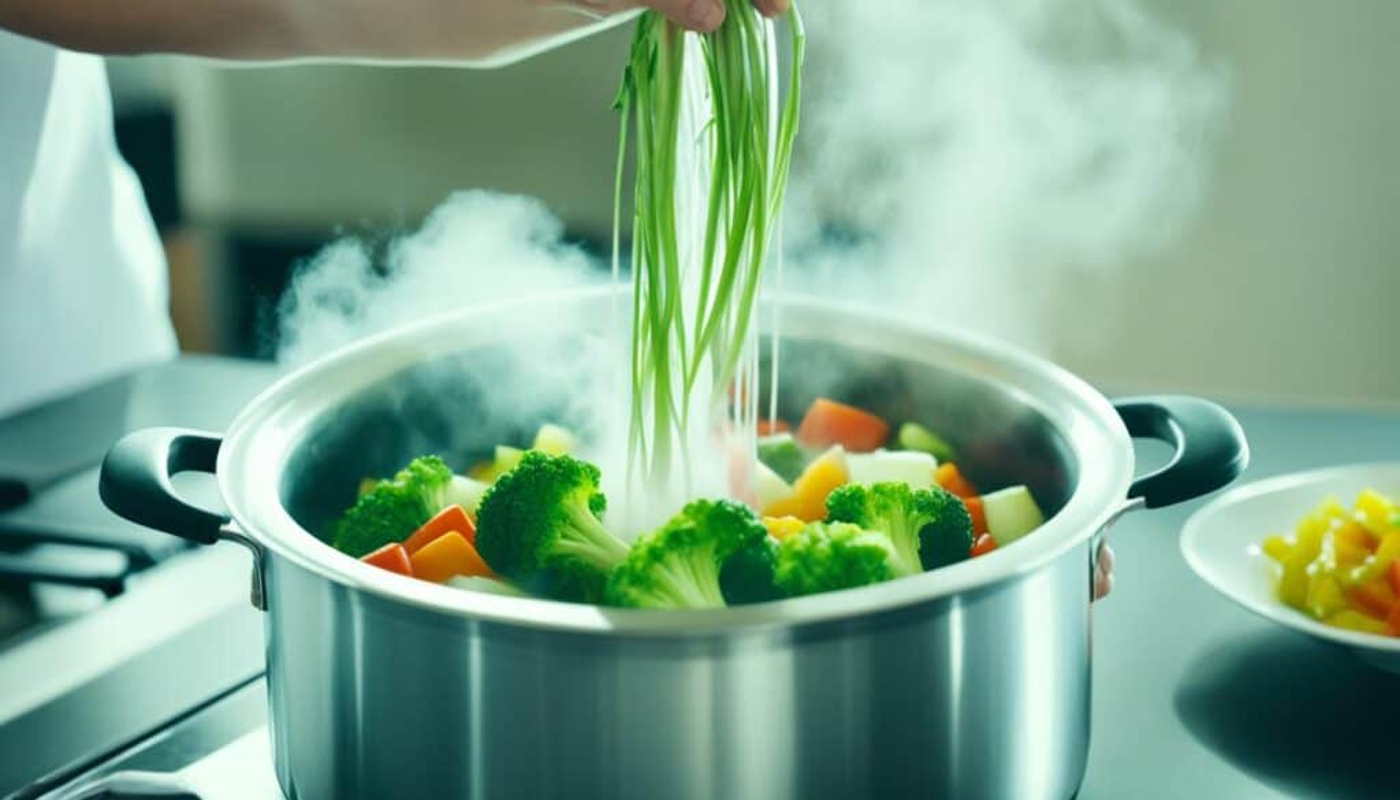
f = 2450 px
Prompt: If you measured from the camera, would the broccoli floret at (x=685, y=558) or the white vegetable chunk at (x=892, y=468) be closer?
Response: The broccoli floret.

Prompt: In three-dimensional space, how far apart are the broccoli floret at (x=685, y=558) and the diced carrot at (x=449, y=560) in centimetres?
Response: 10.9 cm.

